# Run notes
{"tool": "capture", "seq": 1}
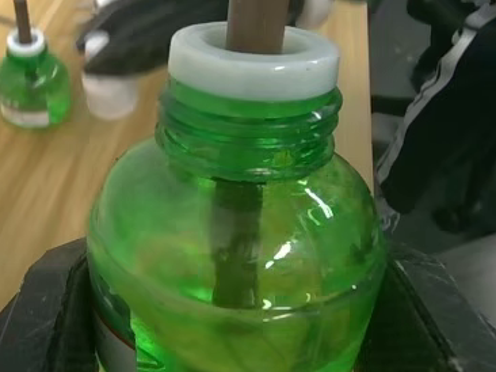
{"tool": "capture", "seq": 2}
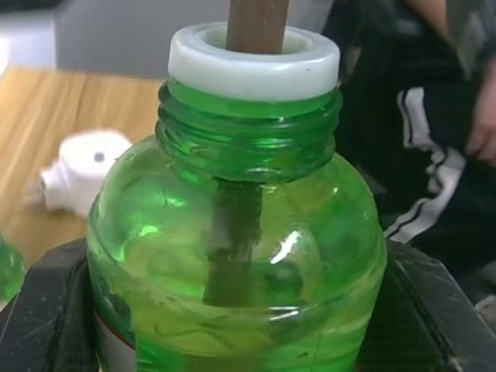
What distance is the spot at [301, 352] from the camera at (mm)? 72 millimeters
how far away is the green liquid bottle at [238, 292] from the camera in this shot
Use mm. 67 millimeters
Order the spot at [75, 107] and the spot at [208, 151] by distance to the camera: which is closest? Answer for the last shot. the spot at [208, 151]
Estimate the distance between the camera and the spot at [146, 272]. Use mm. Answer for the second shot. 67 millimeters
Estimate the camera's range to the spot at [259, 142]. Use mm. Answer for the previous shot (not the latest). 66 millimeters
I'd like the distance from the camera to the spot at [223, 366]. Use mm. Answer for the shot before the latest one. 69 millimeters
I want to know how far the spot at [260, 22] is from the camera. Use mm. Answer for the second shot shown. 66 millimeters
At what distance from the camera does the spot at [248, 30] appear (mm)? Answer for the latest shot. 66 millimeters
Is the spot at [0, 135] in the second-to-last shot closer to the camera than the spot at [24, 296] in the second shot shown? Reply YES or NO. NO
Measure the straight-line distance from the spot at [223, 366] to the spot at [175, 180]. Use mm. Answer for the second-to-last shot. 25 millimeters
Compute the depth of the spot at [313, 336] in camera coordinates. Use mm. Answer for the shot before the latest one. 71 millimeters
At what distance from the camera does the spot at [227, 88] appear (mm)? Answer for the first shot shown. 64 millimeters
